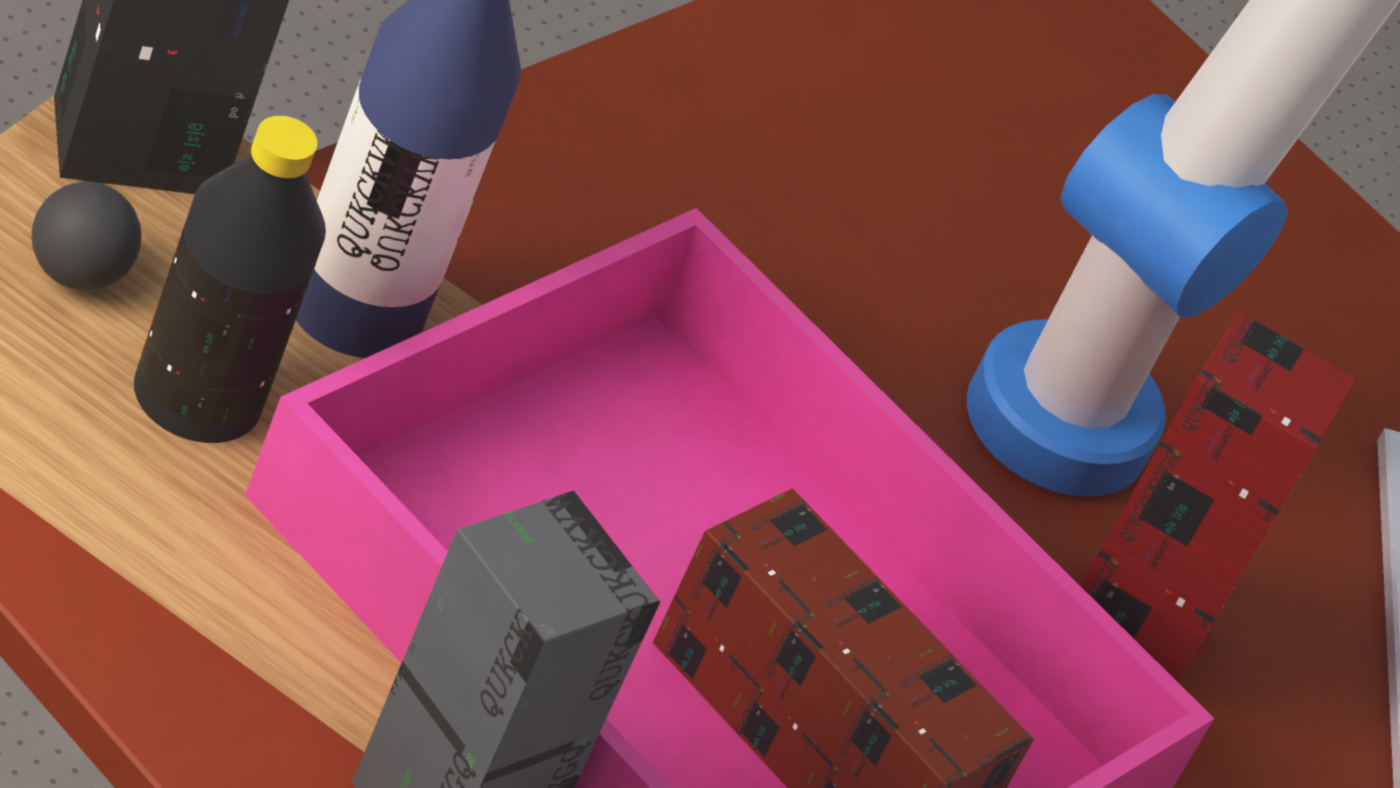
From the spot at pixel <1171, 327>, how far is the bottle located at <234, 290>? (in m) 0.53 m
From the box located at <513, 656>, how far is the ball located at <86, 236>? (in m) 0.41 m
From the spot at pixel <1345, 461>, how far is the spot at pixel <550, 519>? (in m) 0.66 m
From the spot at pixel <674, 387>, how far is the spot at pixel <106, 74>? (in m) 0.35 m
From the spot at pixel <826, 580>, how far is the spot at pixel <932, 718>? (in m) 0.09 m
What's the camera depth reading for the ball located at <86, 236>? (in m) 2.45 m
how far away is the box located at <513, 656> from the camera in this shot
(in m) 2.18 m
